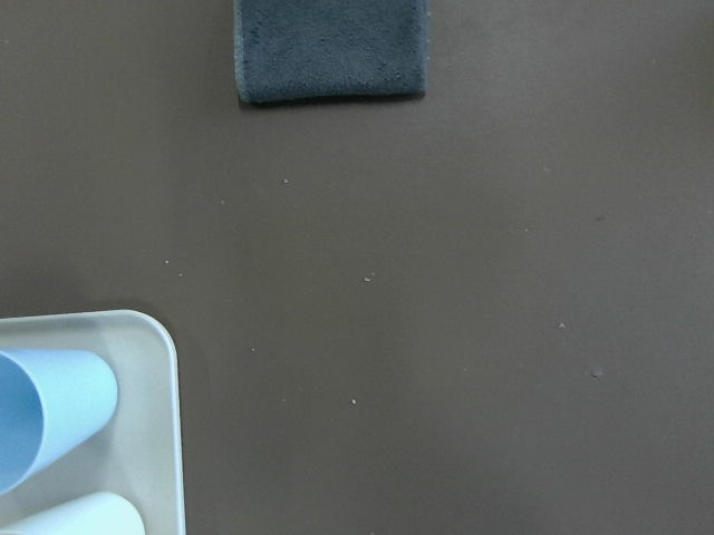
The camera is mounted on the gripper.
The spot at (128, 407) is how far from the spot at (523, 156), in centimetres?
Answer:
30.2 cm
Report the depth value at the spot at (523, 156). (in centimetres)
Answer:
32.3 cm
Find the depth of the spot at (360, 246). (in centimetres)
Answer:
33.1 cm
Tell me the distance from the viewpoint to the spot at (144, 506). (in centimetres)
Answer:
33.5 cm
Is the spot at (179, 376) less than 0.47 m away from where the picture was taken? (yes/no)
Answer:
Yes
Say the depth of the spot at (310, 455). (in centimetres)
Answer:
32.8 cm
